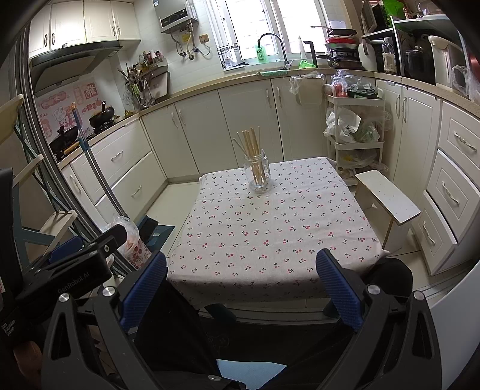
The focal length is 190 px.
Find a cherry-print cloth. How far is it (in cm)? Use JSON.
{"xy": [249, 245], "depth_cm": 44.0}
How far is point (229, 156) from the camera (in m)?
1.46
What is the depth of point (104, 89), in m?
1.31
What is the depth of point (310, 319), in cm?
58.9
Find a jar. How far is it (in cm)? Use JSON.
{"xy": [255, 167], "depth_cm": 58.5}
